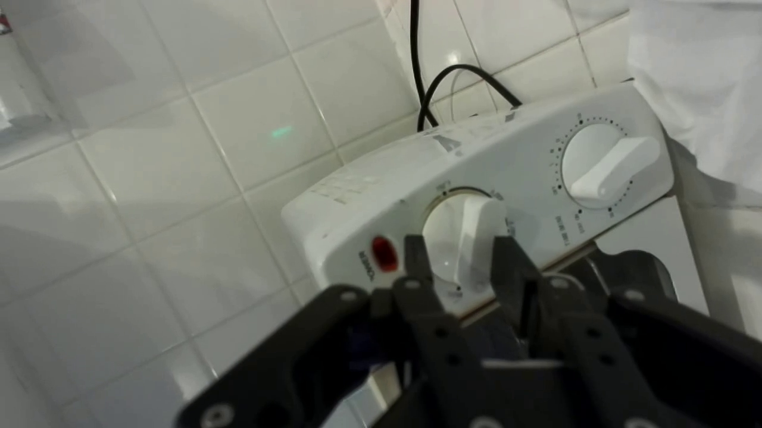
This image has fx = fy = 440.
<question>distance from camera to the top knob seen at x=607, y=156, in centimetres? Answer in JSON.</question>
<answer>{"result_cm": 19.6}</answer>
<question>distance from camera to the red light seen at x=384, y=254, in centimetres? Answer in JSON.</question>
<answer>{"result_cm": 18.0}</answer>
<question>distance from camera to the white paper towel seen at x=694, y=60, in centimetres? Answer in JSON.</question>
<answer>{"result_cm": 18.9}</answer>
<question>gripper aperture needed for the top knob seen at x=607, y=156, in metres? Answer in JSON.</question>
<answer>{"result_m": 0.037}</answer>
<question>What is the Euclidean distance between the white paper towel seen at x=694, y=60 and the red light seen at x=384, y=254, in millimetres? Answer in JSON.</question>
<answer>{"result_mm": 158}</answer>
